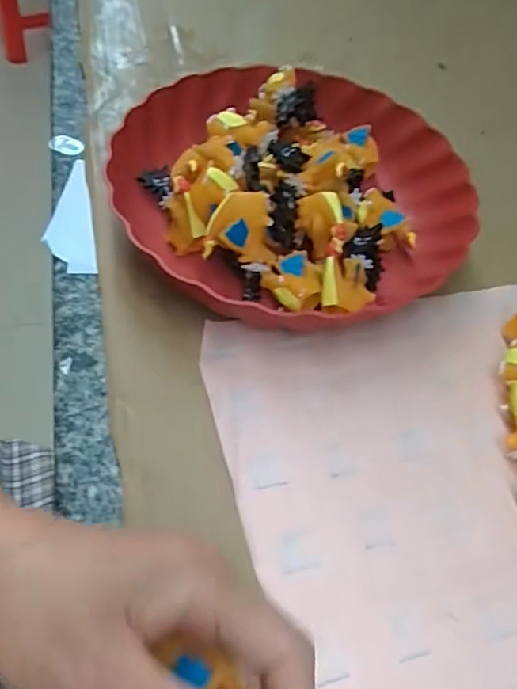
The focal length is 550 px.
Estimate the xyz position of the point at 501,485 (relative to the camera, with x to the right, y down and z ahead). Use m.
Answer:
(0.135, 0.079, 0.310)

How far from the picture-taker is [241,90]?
452 millimetres

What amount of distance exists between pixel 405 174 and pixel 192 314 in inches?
8.46

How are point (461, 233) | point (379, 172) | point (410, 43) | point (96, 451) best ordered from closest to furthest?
point (96, 451) → point (461, 233) → point (379, 172) → point (410, 43)

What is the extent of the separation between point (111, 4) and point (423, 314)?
464 millimetres

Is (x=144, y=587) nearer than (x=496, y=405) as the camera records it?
Yes

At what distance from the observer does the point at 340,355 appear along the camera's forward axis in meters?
0.350

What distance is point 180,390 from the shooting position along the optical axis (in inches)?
12.57

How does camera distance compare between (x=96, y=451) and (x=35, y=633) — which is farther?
(x=96, y=451)

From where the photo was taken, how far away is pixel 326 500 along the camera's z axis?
292 millimetres

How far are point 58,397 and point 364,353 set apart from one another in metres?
0.188

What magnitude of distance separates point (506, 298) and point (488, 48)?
1.626 feet

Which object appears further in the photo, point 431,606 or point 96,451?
point 96,451

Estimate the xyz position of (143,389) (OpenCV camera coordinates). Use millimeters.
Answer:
(-67, 26, 322)

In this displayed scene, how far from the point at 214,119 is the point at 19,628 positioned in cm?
33.2

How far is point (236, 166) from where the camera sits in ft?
1.173

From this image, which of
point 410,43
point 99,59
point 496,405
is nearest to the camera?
point 496,405

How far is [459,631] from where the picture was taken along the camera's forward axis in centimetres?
26.5

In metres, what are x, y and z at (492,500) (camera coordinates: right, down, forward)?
(0.129, 0.086, 0.306)

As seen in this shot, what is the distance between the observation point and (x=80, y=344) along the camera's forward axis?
0.341m

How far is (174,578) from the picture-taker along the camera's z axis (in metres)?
0.166

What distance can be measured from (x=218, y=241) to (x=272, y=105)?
15.1cm

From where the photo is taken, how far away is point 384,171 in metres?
0.456
